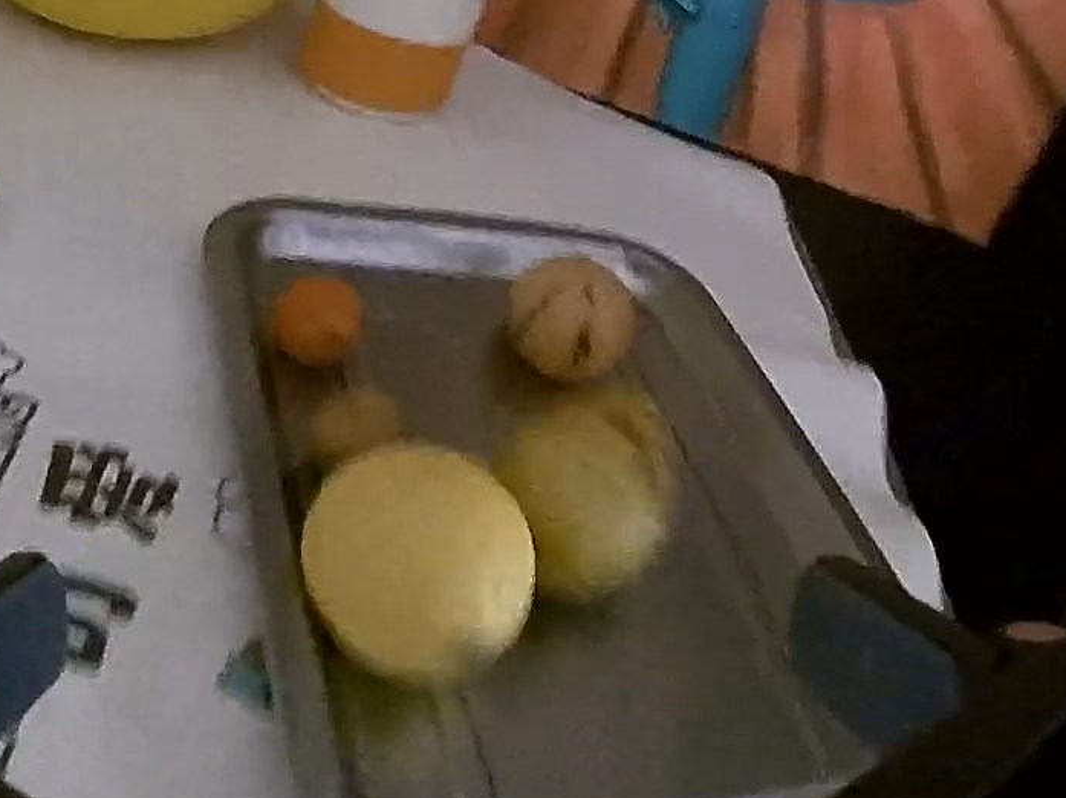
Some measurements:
Q: If they were matching objects, which would take up more pixels in this wrist-camera shot, the tan striped fruit at (572, 315) or the round yellow fruit at (415, 560)?
A: The round yellow fruit
Q: If an editor dragged the two together until they overlapped, respecting occlusion by depth, which of the round yellow fruit at (415, 560) or the tan striped fruit at (572, 315) would stay fully visible?
A: The round yellow fruit
